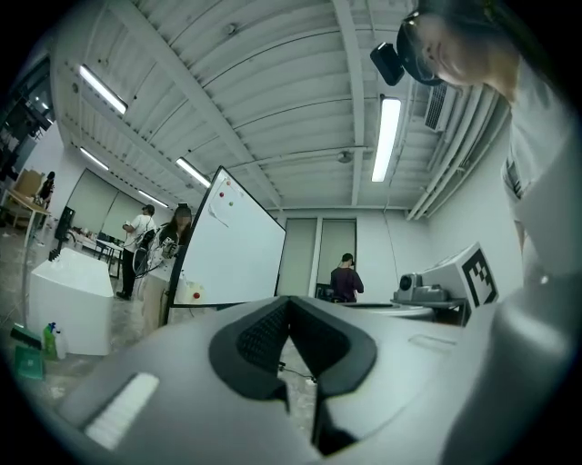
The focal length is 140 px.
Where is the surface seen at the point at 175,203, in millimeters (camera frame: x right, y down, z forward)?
(-3660, -891, 3592)

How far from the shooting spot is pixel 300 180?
2.33 metres

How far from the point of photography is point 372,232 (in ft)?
7.78

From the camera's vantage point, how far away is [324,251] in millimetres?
2657

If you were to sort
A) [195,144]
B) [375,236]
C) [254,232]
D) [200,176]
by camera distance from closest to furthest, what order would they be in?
[254,232] → [195,144] → [200,176] → [375,236]

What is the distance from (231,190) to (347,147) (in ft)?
4.37

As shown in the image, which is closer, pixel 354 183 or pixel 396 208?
pixel 354 183

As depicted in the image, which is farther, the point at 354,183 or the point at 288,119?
the point at 354,183

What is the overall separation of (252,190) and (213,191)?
2222 mm

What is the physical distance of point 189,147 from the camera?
5.833 ft

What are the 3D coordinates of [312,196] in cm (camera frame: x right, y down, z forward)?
(44.4, -71.8, 272.7)

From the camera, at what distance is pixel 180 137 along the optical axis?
1574 millimetres

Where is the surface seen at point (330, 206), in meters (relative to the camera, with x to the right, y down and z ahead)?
(0.789, -0.497, 2.626)

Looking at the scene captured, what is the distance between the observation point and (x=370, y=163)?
1697 millimetres

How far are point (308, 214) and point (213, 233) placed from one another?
93.54 inches

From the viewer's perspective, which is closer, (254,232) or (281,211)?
(254,232)

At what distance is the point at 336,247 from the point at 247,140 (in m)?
2.39

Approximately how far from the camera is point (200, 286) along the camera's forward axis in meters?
0.62

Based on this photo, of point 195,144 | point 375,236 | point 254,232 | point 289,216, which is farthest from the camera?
point 289,216

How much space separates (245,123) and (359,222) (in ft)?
8.22

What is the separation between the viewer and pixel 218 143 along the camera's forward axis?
172.1 centimetres

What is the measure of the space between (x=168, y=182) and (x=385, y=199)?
194.06 inches

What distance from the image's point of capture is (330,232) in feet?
9.04
